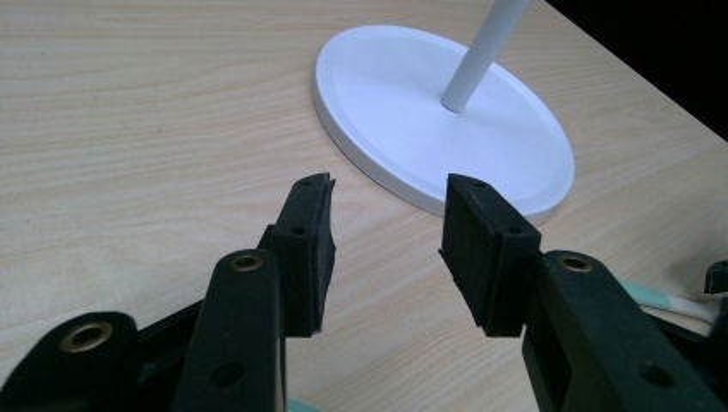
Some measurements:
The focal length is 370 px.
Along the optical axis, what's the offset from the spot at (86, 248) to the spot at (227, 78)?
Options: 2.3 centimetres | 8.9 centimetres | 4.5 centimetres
8.9 centimetres
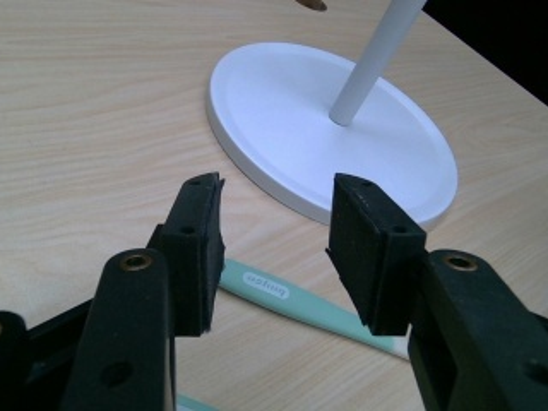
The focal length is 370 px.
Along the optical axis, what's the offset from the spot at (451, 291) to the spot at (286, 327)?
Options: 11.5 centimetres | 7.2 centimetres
11.5 centimetres
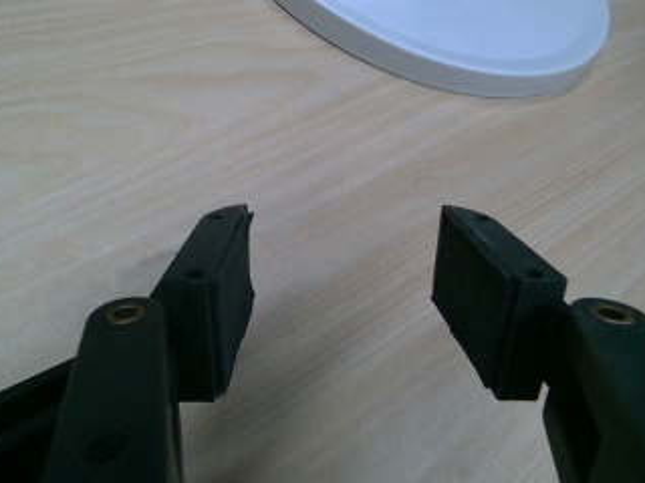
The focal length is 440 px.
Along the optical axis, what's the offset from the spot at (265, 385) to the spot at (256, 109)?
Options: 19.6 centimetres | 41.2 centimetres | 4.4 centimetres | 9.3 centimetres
4.4 centimetres
